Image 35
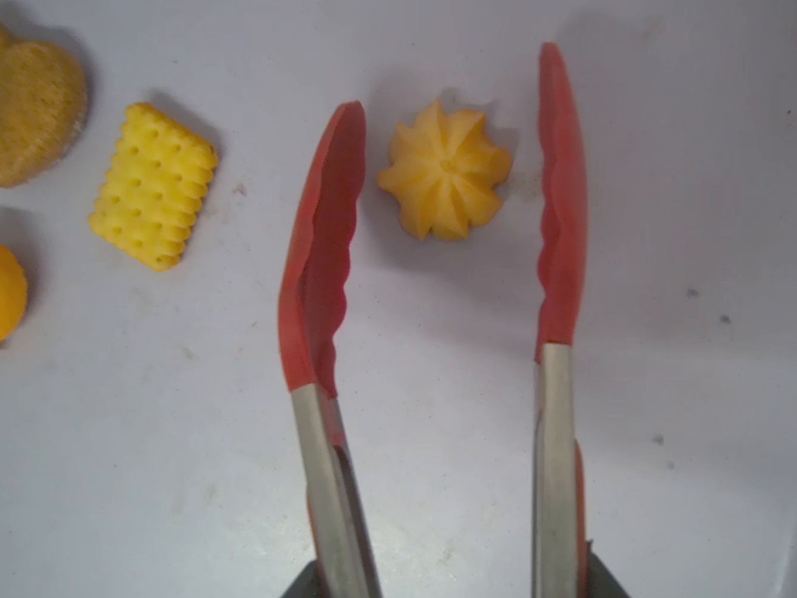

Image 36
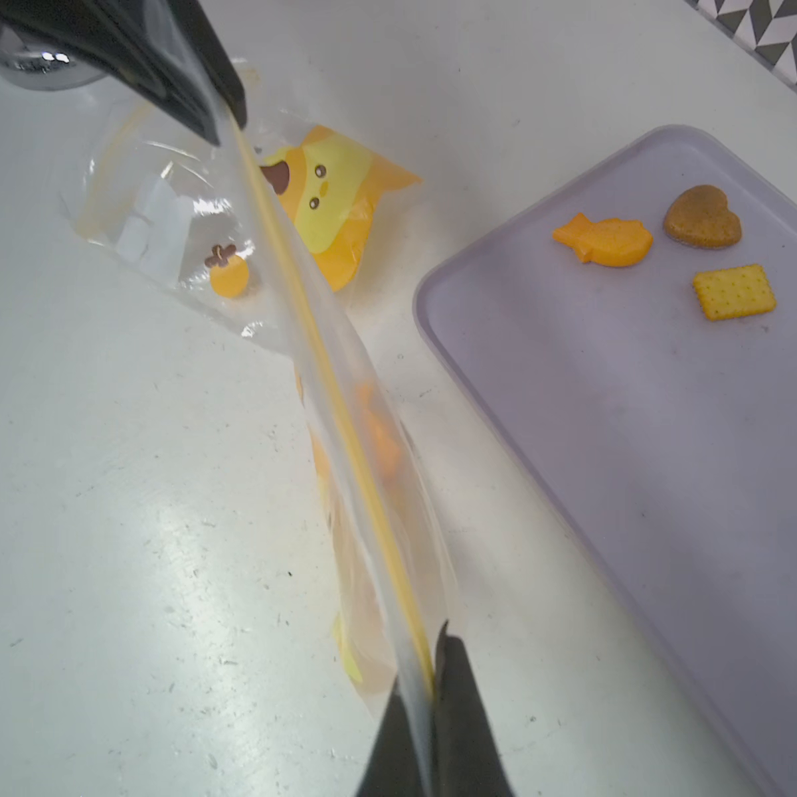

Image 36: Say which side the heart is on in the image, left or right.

right

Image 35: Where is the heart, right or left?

left

